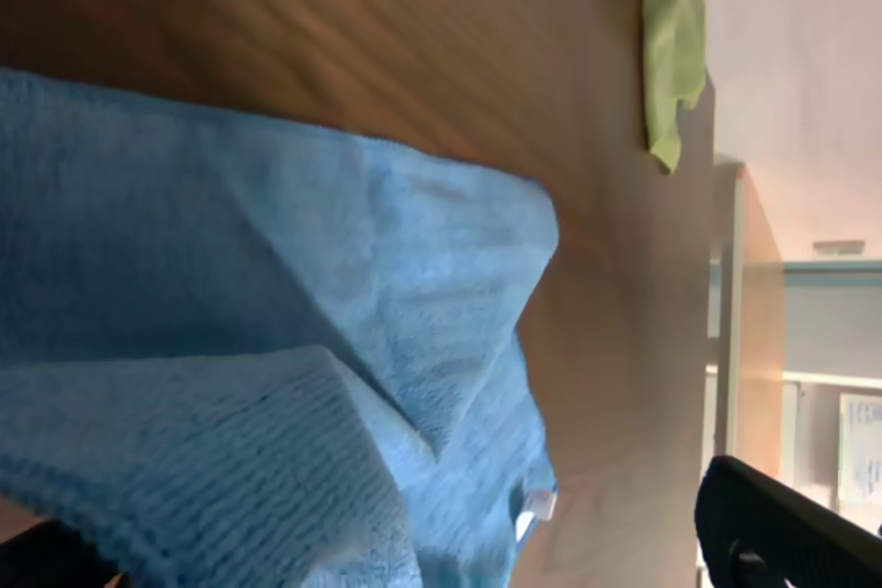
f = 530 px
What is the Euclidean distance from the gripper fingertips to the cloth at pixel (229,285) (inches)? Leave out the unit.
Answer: 3.9
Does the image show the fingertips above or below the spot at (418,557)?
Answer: above
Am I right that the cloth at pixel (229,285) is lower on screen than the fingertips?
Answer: no
